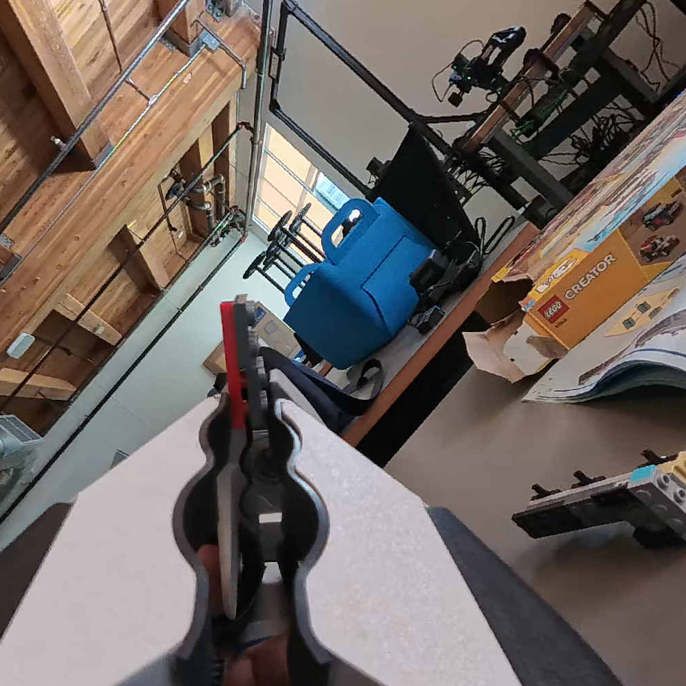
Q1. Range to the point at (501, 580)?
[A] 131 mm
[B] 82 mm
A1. B

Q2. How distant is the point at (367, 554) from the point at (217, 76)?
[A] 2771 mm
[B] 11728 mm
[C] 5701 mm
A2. C

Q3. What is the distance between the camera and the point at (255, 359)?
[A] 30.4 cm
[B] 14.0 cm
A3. B

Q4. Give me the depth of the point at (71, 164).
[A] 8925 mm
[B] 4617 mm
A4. B

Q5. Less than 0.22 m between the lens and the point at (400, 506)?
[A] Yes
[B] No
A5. A

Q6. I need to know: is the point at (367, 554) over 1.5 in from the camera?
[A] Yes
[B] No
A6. A

